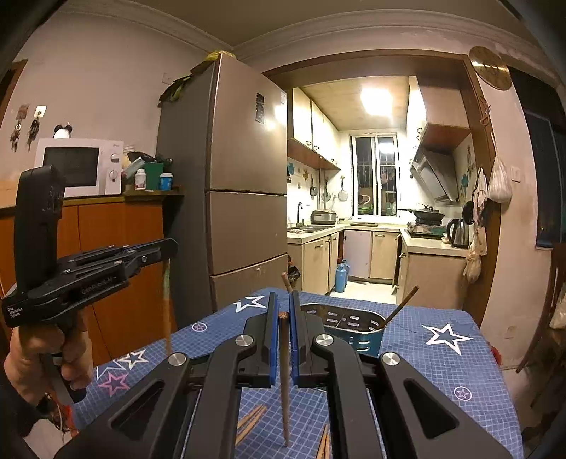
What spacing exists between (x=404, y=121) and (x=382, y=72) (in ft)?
5.68

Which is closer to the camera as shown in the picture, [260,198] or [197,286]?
[197,286]

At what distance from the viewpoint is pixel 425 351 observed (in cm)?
36.7

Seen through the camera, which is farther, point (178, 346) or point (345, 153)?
point (345, 153)

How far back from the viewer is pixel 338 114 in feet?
8.31

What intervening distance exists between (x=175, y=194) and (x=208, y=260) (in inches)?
13.25

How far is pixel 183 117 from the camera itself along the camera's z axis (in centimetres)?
91.2

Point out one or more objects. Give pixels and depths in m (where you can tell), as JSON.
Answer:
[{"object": "perforated metal utensil holder", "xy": [348, 327]}, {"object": "refrigerator", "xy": [244, 184], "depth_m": 0.956}, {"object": "table", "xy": [442, 357], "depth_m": 0.328}]

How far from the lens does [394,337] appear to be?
0.45 meters

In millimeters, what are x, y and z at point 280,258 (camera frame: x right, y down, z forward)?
(-8, 100, 1252)

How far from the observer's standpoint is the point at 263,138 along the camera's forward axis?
3.376 ft

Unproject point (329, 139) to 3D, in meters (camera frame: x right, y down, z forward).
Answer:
(0.643, -1.372, 2.690)

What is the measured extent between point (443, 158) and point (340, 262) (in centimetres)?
191.0

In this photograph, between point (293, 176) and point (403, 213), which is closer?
point (293, 176)

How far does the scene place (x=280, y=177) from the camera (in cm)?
119.5

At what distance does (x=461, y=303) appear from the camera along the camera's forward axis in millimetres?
1122

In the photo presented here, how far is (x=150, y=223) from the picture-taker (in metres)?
0.83

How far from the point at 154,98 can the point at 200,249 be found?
107.7 cm
